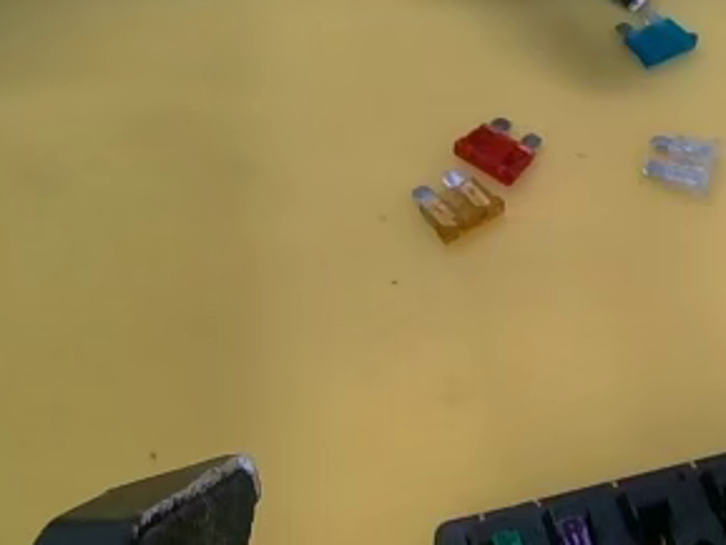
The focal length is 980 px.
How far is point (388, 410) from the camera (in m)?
0.221
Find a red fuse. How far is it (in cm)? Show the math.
Position in the image: (488, 144)
Endpoints: (472, 131), (528, 164)
Size in pixels = sqrt((528 - 472)^2 + (164 - 131)^2) = 65 px
Physical size: about 1.8 cm
Depth = focal length * physical size / size in pixels = 980 * 1.8 / 65 = 27.1 cm
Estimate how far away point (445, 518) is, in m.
0.210
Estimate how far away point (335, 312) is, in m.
0.231
